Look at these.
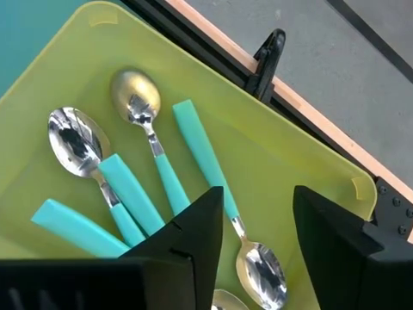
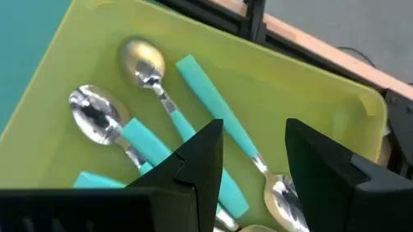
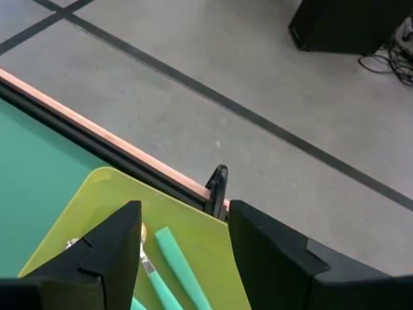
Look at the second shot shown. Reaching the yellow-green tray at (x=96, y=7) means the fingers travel 12 centimetres left, 4 centimetres up and 12 centimetres forward.
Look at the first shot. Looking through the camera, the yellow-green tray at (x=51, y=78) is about 19 centimetres away.
